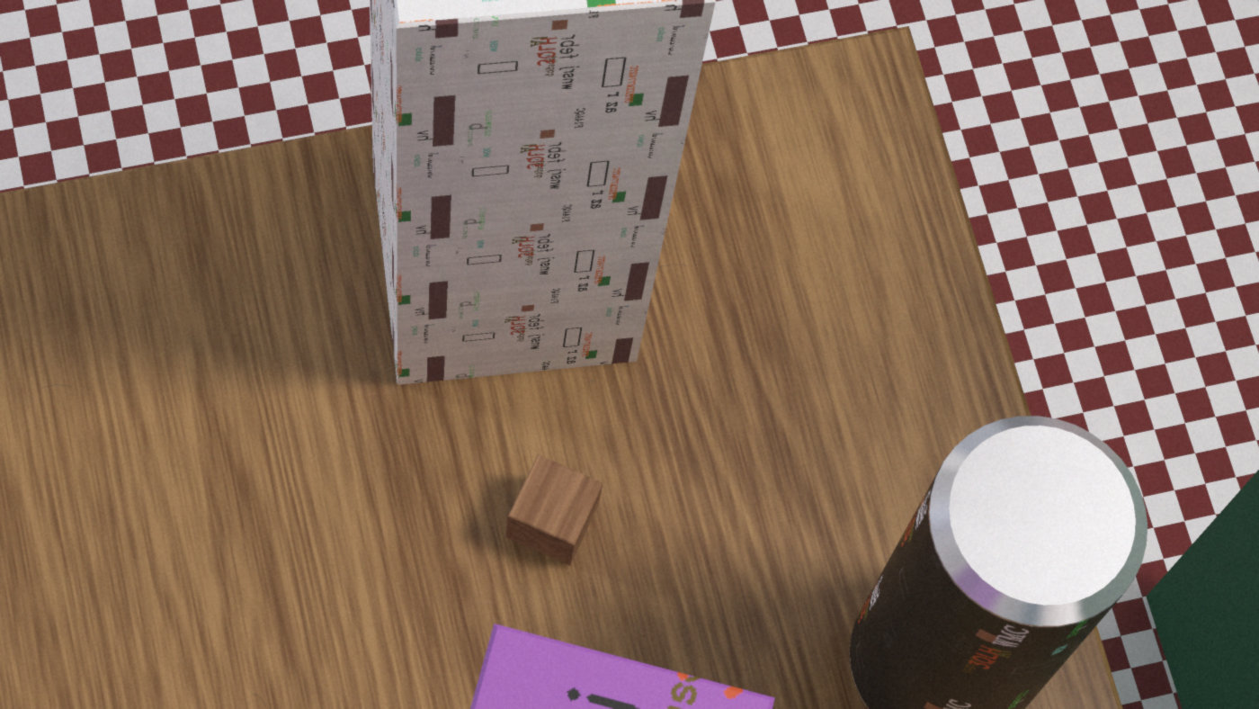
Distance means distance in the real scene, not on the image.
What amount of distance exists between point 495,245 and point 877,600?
0.139 metres

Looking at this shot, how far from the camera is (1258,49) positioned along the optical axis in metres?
1.890

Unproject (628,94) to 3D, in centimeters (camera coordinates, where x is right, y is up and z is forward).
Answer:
(0.0, 6.1, 63.6)

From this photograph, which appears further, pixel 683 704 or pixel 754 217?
pixel 754 217

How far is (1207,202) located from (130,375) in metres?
1.187

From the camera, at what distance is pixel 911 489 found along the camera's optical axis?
79.4cm

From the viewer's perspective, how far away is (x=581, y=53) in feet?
2.015

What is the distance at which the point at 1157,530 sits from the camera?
175.4 centimetres

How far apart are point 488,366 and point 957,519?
0.613 ft

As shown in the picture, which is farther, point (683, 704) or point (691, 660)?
point (691, 660)

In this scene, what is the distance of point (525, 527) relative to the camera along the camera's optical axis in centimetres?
76.3

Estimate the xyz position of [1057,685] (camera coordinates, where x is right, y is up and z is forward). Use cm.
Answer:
(12.1, -9.4, 77.6)

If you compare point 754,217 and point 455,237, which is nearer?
point 455,237

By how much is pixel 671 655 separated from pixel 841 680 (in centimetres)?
4.9

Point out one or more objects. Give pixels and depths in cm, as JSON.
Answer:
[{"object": "can", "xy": [1000, 569], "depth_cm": 64.5}]

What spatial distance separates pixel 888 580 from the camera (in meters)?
0.709

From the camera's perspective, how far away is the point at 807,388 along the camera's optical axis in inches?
31.61

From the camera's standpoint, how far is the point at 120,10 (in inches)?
72.15
